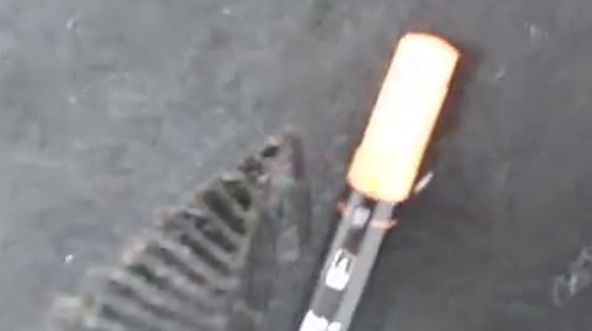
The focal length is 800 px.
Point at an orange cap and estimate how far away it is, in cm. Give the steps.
Pixel: (405, 112)
Endpoints: (373, 196), (437, 35)
Size in pixels = √((437 - 373)² + (196 - 35)²) = 173 px
Actual size ≈ 2.9 cm
Distance from the camera = focal length · actual size / size in pixels = 800 · 2.9 / 173 = 13.4 cm
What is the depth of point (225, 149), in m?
0.144
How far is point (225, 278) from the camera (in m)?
0.098
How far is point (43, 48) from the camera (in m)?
0.141
